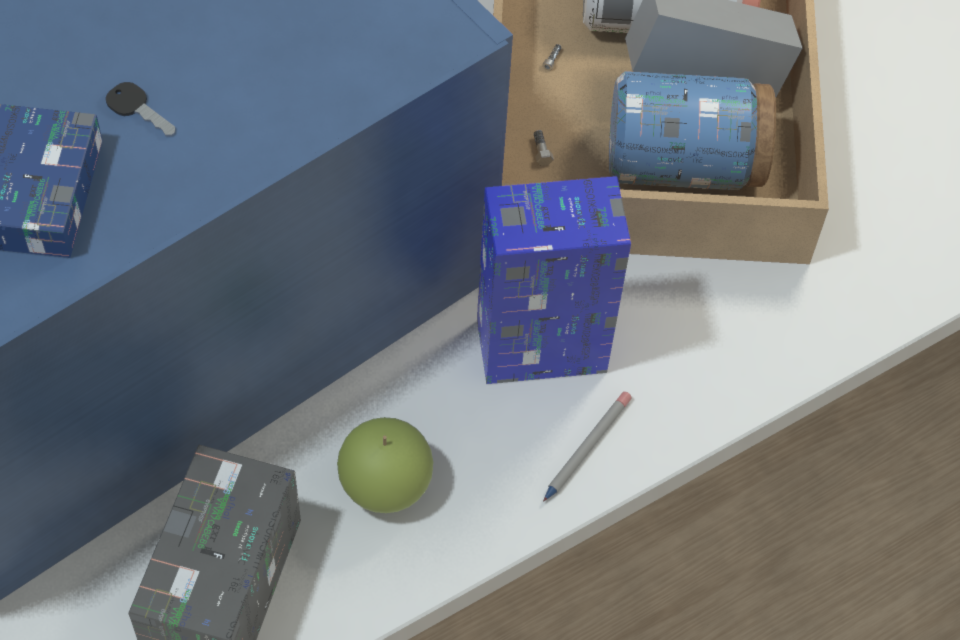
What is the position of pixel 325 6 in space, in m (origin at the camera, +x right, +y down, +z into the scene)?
(-0.101, -0.205, 1.168)

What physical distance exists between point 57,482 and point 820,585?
1116 millimetres

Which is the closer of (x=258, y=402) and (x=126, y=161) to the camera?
(x=126, y=161)

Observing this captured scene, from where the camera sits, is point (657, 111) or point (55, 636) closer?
point (55, 636)

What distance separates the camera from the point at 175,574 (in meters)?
1.17

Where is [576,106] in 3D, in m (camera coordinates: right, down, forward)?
(0.080, -0.177, 1.482)

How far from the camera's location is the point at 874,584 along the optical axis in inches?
80.74

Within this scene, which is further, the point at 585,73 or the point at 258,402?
the point at 585,73

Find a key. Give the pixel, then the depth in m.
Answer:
(134, 104), 1.116 m

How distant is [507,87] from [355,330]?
0.722 feet

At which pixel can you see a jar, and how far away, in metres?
[691,131], 1.372 metres

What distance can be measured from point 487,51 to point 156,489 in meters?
0.40

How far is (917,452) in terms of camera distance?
2.14 meters

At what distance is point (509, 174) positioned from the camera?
144.2 centimetres

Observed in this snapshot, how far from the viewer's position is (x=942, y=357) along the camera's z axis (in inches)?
87.25

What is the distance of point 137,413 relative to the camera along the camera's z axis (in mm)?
1180

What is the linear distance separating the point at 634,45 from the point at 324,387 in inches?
14.85

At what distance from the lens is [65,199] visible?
1046 mm

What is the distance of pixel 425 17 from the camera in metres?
1.17
